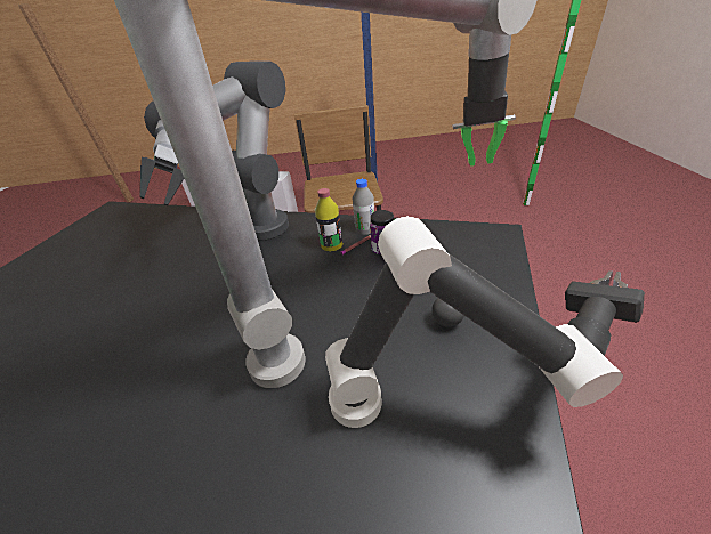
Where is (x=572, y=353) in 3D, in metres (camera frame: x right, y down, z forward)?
(0.258, 0.103, 0.412)

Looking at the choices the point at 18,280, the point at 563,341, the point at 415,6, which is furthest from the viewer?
the point at 18,280

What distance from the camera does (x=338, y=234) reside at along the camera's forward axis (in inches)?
37.54

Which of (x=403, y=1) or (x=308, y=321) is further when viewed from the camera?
(x=308, y=321)

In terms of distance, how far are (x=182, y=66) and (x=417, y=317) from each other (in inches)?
23.51

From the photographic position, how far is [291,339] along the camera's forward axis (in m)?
0.688

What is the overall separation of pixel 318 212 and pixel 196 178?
505mm

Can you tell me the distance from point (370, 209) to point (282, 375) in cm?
53.6

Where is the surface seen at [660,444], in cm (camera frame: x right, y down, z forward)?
(108.9, 63.5, 123.4)

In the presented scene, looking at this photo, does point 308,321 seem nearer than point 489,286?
No

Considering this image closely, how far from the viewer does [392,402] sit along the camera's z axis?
60.3 centimetres

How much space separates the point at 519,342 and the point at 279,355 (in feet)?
1.328

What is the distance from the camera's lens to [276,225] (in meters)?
1.044

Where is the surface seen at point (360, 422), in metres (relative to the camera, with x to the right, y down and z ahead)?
(0.007, 0.253, 0.560)

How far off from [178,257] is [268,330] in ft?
1.983

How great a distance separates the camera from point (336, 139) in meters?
2.037

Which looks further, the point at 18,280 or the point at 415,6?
the point at 18,280

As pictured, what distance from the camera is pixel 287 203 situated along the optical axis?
8.064 feet

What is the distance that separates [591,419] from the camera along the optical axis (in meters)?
1.323

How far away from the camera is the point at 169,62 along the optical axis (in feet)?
1.109

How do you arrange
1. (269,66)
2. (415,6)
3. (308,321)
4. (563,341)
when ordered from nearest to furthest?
(563,341), (415,6), (308,321), (269,66)

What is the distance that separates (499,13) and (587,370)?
486 mm

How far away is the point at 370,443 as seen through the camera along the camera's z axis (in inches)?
21.70
